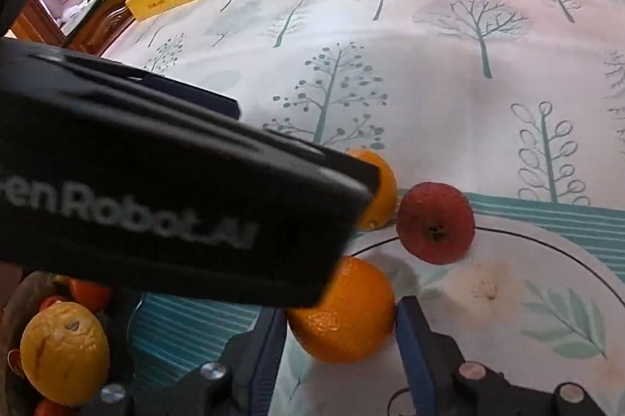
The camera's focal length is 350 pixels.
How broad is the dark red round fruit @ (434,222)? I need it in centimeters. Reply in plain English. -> Somewhere near 3.1 centimeters.
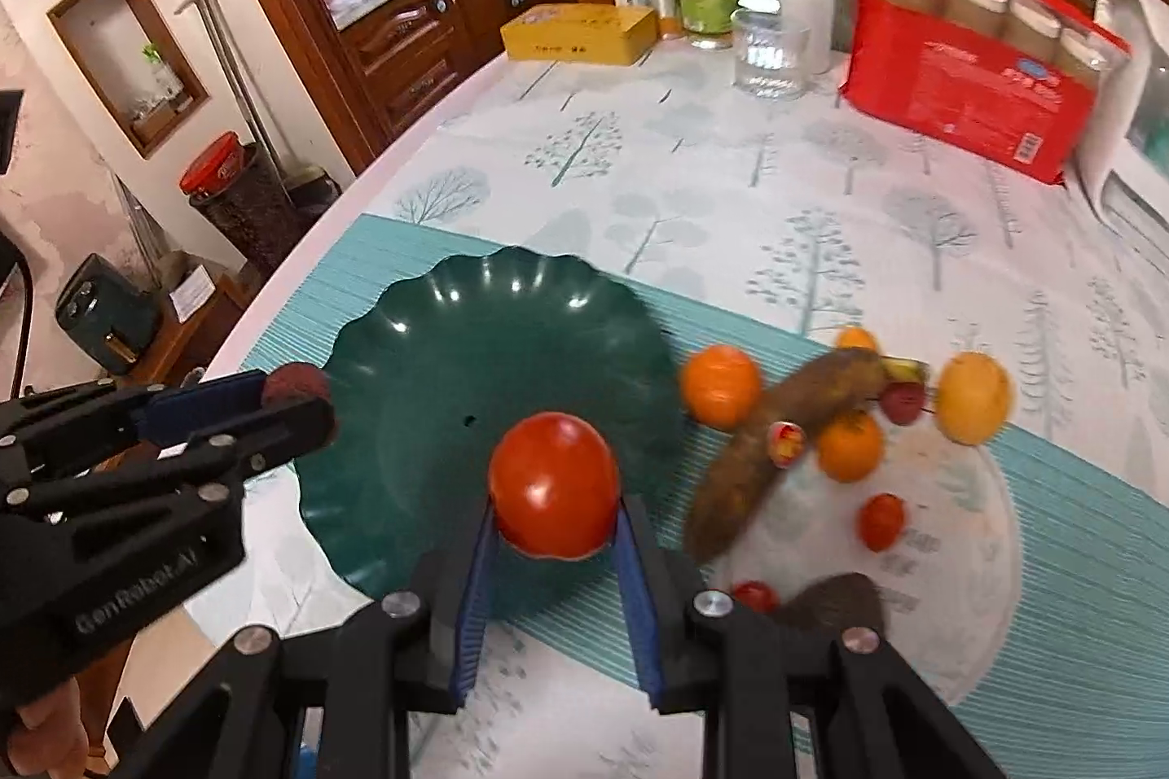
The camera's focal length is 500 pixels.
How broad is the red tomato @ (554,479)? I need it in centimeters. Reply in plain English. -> Somewhere near 3.1 centimeters.
